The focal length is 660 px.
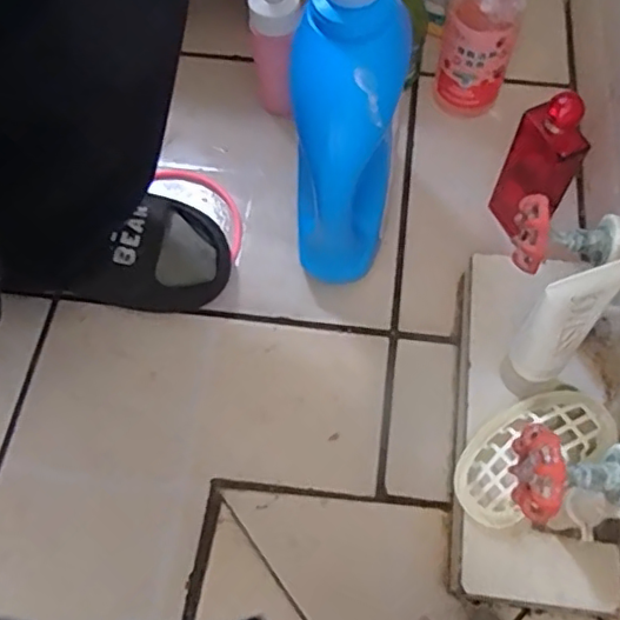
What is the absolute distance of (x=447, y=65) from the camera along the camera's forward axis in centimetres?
61.0

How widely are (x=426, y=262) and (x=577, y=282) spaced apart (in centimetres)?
24.4

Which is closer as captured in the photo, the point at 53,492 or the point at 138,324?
the point at 53,492

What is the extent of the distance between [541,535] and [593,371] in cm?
13.4

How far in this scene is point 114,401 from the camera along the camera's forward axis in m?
0.56

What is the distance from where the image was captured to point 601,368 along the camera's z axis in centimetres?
51.7

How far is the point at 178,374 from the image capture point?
1.875 ft

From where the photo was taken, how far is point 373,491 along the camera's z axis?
20.62 inches

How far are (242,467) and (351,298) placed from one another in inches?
6.76

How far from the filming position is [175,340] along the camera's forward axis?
58.4cm

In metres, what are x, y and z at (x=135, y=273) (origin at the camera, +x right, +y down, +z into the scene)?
(-0.147, -0.031, 0.564)

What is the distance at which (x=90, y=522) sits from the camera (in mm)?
519

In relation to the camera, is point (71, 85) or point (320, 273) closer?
point (71, 85)

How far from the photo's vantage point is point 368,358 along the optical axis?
1.867 feet

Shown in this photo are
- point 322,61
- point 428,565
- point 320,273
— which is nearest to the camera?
point 322,61

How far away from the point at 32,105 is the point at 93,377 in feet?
0.84

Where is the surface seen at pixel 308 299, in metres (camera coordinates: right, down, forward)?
(-0.001, -0.010, 0.592)

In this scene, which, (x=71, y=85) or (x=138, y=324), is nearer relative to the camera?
(x=71, y=85)

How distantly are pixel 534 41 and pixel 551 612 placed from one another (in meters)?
0.61

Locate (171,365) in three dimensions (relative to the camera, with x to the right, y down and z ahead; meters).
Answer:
(-0.119, 0.047, 0.575)

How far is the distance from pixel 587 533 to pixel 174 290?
36.9 cm

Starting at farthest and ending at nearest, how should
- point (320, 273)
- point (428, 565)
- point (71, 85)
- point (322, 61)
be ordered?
point (320, 273), point (428, 565), point (322, 61), point (71, 85)

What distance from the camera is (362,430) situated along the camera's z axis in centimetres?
54.3
